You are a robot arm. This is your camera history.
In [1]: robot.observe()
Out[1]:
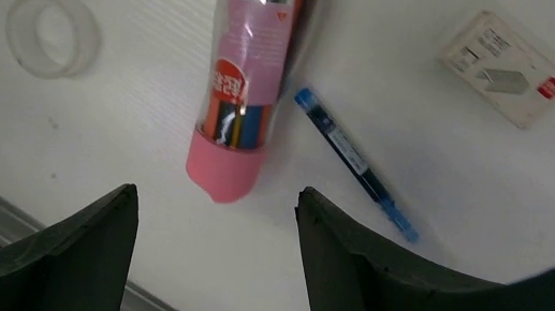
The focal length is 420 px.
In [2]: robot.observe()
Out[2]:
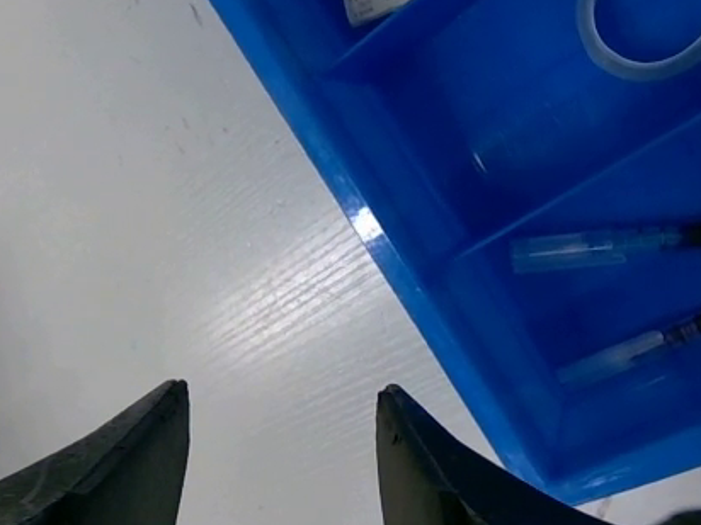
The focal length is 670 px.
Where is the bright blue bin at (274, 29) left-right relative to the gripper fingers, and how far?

About 0.6 centimeters left, I think.

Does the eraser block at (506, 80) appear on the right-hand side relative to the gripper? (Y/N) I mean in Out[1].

Y

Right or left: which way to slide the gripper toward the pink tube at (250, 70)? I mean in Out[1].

Right, as far as I can tell.

